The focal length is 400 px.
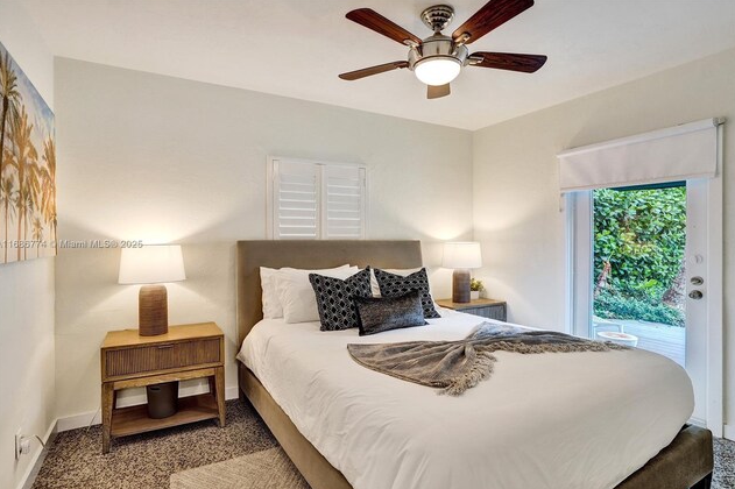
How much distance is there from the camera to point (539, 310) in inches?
157

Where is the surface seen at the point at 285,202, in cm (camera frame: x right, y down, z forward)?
(-72, -38, 357)

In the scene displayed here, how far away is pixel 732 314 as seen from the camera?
2.72 m

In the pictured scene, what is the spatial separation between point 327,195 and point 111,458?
2506 millimetres

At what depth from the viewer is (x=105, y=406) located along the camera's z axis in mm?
2505

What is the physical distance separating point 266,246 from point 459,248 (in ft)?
6.46

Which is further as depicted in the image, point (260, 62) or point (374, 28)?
point (260, 62)

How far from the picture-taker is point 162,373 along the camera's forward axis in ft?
8.76

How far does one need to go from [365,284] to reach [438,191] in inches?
73.0

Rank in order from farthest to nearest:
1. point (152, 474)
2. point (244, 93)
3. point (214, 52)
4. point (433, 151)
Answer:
point (433, 151) → point (244, 93) → point (214, 52) → point (152, 474)

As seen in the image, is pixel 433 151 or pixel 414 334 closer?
pixel 414 334

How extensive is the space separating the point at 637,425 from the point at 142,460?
2.69 m

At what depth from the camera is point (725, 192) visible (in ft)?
9.01

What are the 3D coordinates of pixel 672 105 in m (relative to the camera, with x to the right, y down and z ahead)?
(2.25, -1.03, 2.98)

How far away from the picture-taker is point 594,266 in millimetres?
3618

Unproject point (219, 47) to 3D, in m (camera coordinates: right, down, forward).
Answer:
(-0.97, -1.30, 2.65)

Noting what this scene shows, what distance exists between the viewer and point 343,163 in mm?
3837

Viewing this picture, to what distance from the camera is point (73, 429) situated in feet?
9.28

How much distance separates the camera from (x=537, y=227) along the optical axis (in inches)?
157

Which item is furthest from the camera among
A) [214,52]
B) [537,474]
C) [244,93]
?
[244,93]

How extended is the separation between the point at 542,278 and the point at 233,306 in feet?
9.52

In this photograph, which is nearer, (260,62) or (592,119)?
(260,62)

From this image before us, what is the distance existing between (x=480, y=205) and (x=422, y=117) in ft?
4.03
